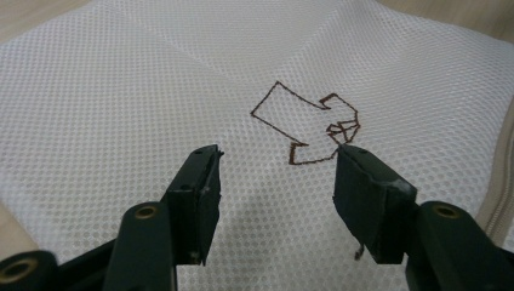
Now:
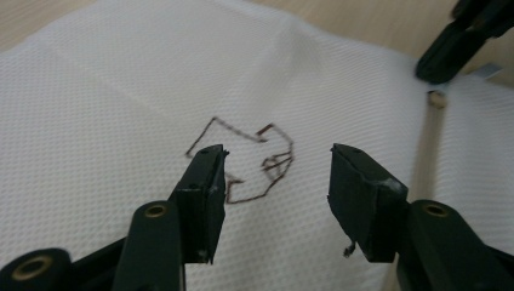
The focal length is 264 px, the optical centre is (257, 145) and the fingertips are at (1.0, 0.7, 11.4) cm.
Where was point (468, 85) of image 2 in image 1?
out of view
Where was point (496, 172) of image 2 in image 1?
out of view
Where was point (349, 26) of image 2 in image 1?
[414, 3]
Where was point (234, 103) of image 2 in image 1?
[297, 70]
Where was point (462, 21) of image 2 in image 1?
out of view
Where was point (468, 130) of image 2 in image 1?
out of view
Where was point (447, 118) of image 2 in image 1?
out of view
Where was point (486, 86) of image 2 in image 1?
out of view
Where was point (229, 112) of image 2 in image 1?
[293, 77]
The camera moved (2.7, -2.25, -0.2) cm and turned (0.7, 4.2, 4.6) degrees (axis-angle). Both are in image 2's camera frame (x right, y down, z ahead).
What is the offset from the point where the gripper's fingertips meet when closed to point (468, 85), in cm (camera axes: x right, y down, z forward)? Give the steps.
Match in image 1: out of view, so can't triangulate
Depth by eye ≈ 19.6 cm
Right of the camera ≈ 15.9 cm
Down from the camera ≈ -4.5 cm
From the fingertips = (right, down, depth) - fingertips = (15.9, -4.5, 19.6) - (1.0, 0.7, 11.4) = (14.9, -5.2, 8.2) cm
Is that point where the fingertips would close? no
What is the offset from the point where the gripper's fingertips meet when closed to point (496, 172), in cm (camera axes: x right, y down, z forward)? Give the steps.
Match in image 1: out of view, so can't triangulate
Depth by eye ≈ 15.2 cm
Right of the camera = (x - centre x) · depth / focal length = (496 - 257) · 15.2 / 264 = 13.8 cm
Down from the camera = (y - centre y) · depth / focal length = (172 - 145) · 15.2 / 264 = 1.6 cm
From the fingertips = (right, down, depth) - fingertips = (13.8, 1.6, 15.2) - (1.0, 0.7, 11.4) = (12.8, 0.9, 3.8) cm
Is that point where the fingertips would close? no
